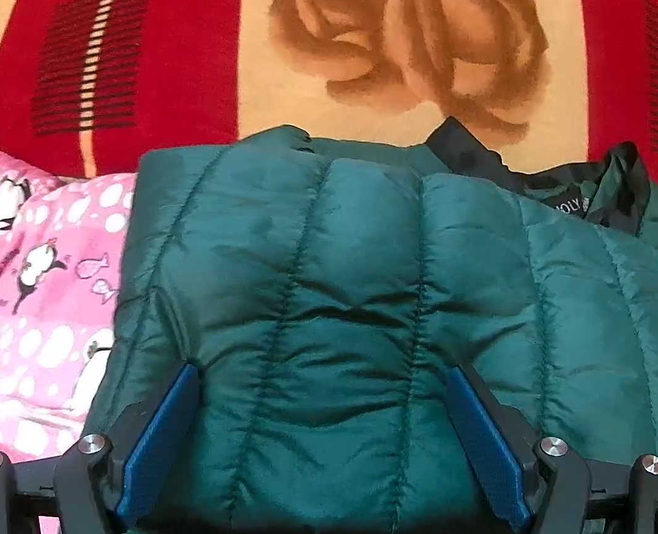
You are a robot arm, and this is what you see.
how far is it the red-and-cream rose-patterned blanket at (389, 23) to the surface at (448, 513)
roughly 27.1 cm

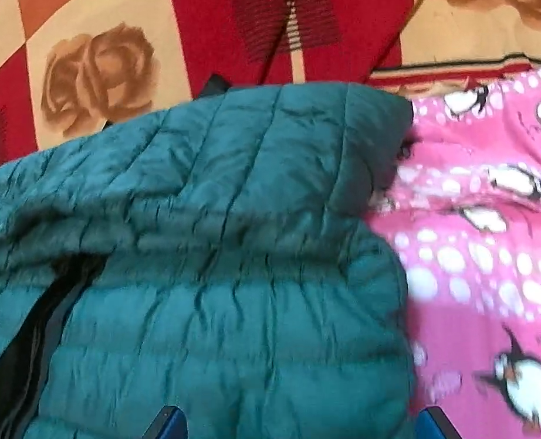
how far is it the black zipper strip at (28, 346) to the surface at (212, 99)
roughly 24.2 cm

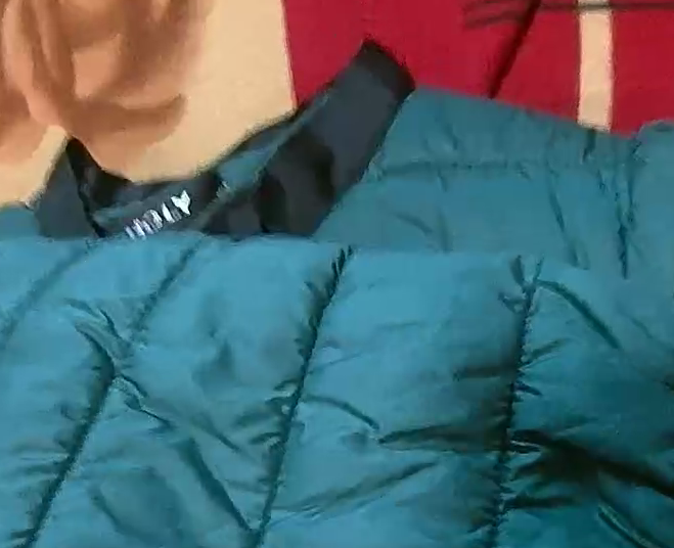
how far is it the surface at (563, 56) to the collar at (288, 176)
roughly 11.4 cm

